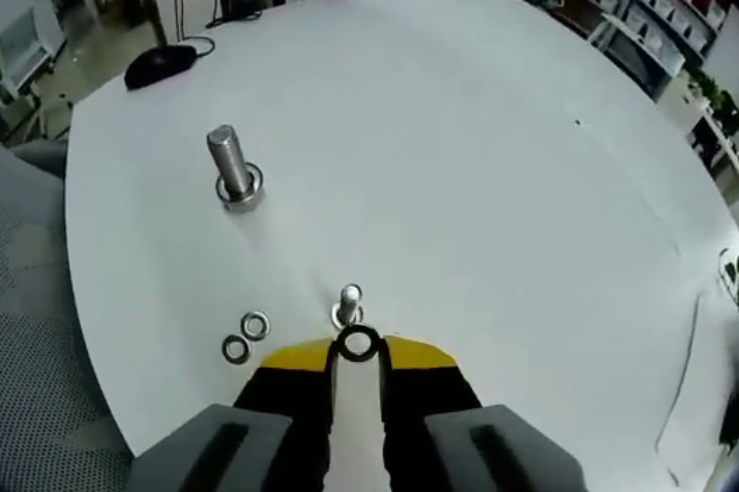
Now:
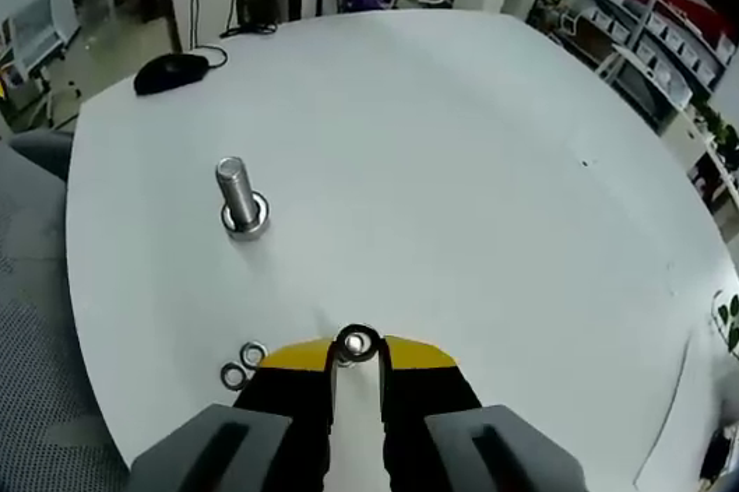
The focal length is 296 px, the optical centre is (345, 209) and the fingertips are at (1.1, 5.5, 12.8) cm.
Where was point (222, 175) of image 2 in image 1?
[213, 142]
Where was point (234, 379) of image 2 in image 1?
[235, 351]
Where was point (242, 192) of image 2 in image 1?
[234, 158]
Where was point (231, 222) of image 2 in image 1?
[226, 194]
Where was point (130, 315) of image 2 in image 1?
[130, 300]
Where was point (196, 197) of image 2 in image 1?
[190, 179]
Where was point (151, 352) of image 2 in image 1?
[152, 336]
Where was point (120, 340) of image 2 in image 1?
[122, 328]
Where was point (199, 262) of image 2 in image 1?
[195, 237]
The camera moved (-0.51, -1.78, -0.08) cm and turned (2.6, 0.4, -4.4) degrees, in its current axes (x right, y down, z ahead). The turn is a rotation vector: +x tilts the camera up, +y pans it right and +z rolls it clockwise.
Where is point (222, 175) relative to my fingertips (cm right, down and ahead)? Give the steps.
Same point in image 1: (213, 142)
Lens distortion: too large to triangulate
Depth by eye ≈ 16.4 cm
Right of the camera ≈ -7.3 cm
Down from the camera ≈ -2.0 cm
Offset = (right, down, depth) − fingertips = (-7.3, -2.0, 16.4) − (1.1, 5.5, 12.8) = (-8.4, -7.5, 3.6) cm
Would the fingertips close on that exact spot? no
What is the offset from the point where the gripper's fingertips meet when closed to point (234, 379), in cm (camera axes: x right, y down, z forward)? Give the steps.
Same point in image 1: (235, 351)
Lens distortion: too large to triangulate
Depth by eye ≈ 15.8 cm
Right of the camera ≈ -7.2 cm
Down from the camera ≈ 10.9 cm
Offset = (right, down, depth) − fingertips = (-7.2, 10.9, 15.8) − (1.1, 5.5, 12.8) = (-8.3, 5.4, 3.0) cm
Would the fingertips close on that exact spot? no
